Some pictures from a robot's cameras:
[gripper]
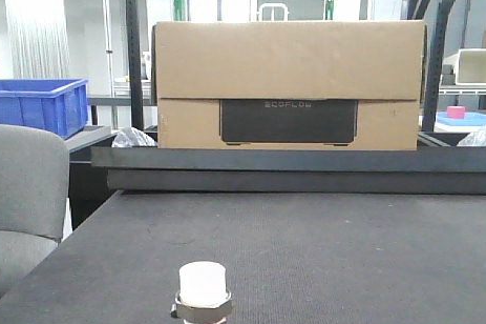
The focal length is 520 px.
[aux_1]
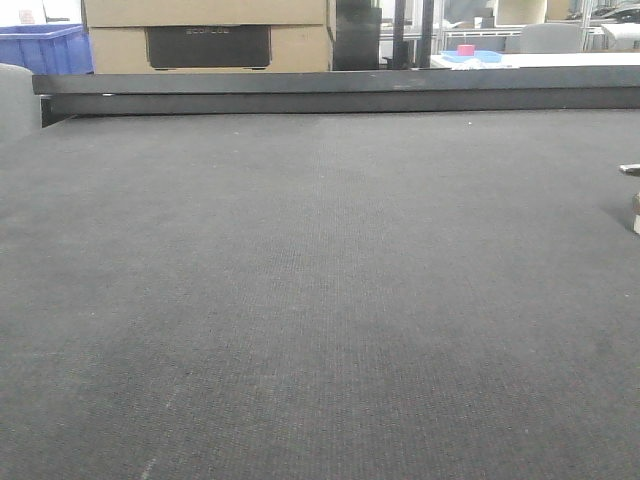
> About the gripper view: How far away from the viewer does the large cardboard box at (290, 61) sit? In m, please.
0.853m
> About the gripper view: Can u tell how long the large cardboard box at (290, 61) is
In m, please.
0.452m
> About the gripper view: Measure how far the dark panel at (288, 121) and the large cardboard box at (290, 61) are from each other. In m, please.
0.096m
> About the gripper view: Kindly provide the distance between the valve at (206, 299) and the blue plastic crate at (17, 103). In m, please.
1.201m
